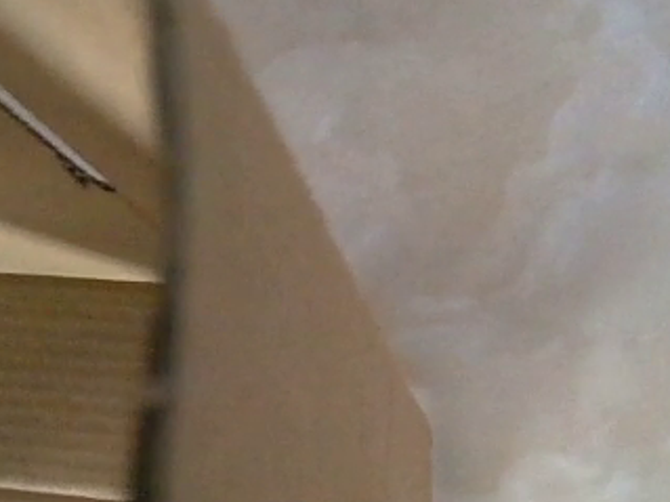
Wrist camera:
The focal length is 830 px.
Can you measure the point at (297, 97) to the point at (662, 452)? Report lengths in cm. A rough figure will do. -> 11
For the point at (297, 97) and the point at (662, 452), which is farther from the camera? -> point at (297, 97)
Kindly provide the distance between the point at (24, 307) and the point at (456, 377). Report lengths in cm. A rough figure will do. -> 9
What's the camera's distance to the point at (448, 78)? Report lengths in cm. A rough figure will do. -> 18
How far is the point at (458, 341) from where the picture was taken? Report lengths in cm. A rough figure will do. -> 17
